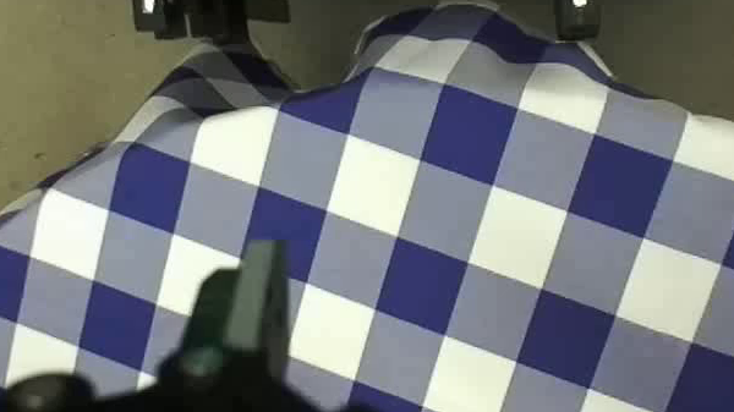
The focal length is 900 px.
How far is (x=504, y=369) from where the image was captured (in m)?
0.485

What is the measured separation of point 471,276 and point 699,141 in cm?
13.5

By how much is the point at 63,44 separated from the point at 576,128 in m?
1.041

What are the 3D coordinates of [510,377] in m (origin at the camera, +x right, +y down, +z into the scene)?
(0.077, 0.092, 0.485)

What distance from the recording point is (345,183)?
0.483m

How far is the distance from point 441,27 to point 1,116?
40.21 inches

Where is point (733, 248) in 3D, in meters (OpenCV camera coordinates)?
(0.184, 0.021, 0.454)

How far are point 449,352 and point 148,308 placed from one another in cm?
17.2

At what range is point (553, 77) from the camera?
0.472 meters

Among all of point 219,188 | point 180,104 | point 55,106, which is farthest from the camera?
point 55,106

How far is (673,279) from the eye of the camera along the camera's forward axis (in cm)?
46.1

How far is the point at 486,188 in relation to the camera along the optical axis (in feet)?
1.541

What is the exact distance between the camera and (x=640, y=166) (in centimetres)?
45.6

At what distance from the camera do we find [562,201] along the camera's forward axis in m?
0.464

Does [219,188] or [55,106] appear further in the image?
[55,106]

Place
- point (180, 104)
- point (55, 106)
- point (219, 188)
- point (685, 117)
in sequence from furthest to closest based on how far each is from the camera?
point (55, 106) → point (180, 104) → point (219, 188) → point (685, 117)

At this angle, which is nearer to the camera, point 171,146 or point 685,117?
point 685,117

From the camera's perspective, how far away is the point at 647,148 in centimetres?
45.5

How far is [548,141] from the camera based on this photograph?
461 mm

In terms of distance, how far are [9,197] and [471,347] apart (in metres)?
1.091

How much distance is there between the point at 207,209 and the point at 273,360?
373 mm

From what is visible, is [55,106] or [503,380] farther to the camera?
[55,106]

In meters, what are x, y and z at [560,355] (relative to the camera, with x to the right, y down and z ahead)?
(0.102, 0.079, 0.478)
